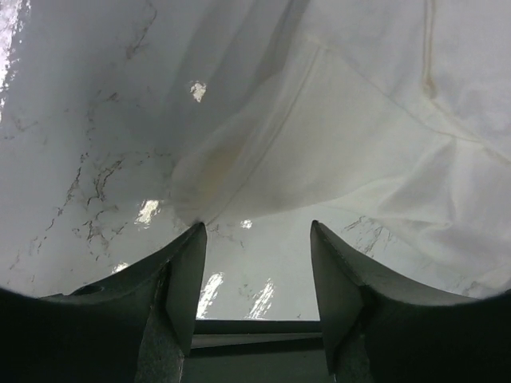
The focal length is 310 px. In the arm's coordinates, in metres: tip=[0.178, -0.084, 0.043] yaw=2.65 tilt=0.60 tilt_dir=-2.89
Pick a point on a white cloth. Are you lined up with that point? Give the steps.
White cloth: pixel (378, 119)
Where the gripper would land, going straight down: (230, 201)
Gap right in the image ≈ 0.101 m
Gap up in the image ≈ 0.035 m
Image right, in the arm's axes = (cos(yaw), sin(yaw)) = (cos(2.65), sin(2.65)) = (-0.882, 0.472)
Image up, in the arm's axes = (-sin(yaw), cos(yaw)) = (-0.472, -0.882)
Move = gap right * image right + gap up * image up = 0.101 * (-0.882, 0.472) + 0.035 * (-0.472, -0.882) = (-0.106, 0.017) m
New position = tip + move = (0.178, -0.084) + (-0.106, 0.017) = (0.072, -0.067) m
Length of the move = sqrt((-0.106)^2 + 0.017^2) = 0.107 m
Lined up (within 0.02 m)? 0.107 >= 0.02, so no
